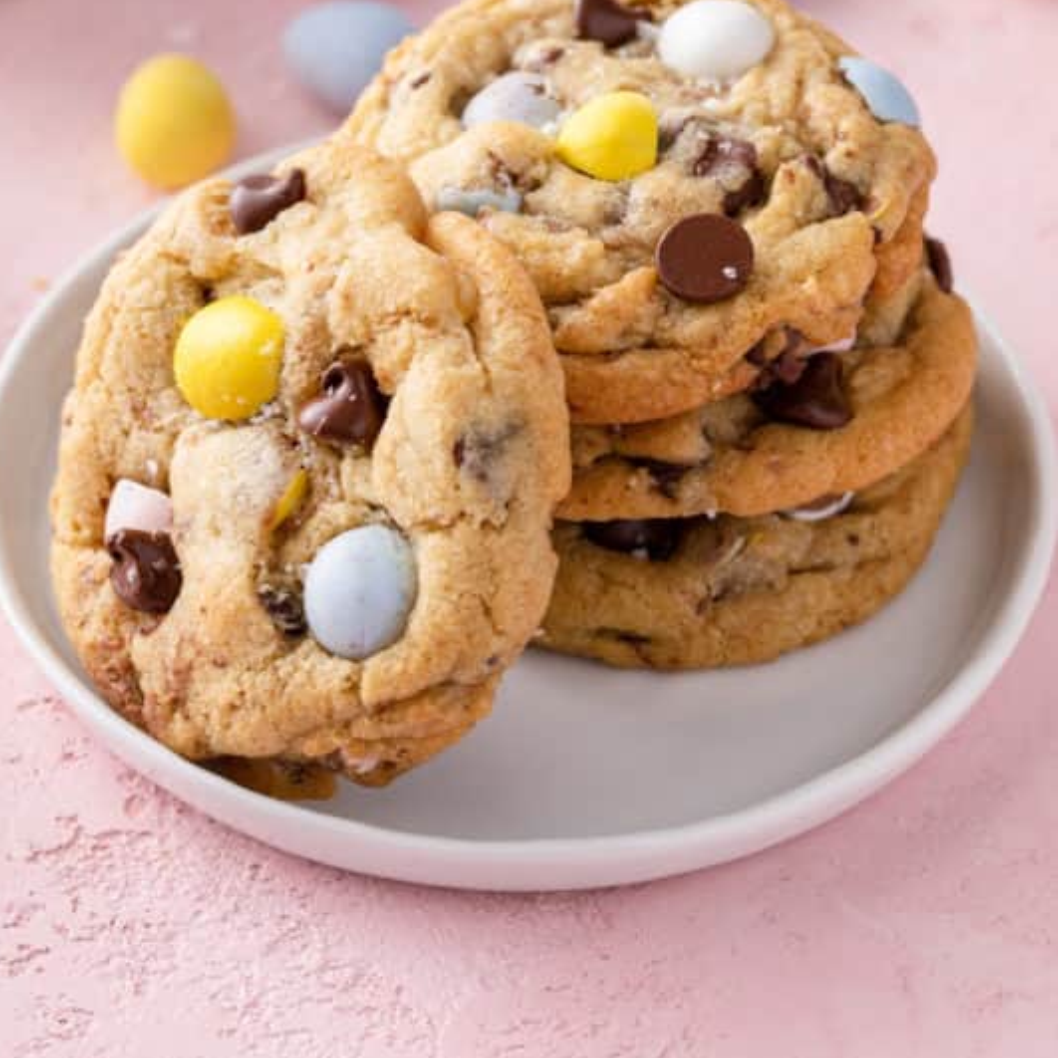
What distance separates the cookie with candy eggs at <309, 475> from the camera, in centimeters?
53.6 cm.
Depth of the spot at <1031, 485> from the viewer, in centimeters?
57.4 cm.
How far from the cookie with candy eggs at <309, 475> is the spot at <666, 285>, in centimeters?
5.3 cm.
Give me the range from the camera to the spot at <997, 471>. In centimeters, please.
58.3 cm.
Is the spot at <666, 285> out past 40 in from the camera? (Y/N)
N.
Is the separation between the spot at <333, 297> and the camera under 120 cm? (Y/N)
Y.
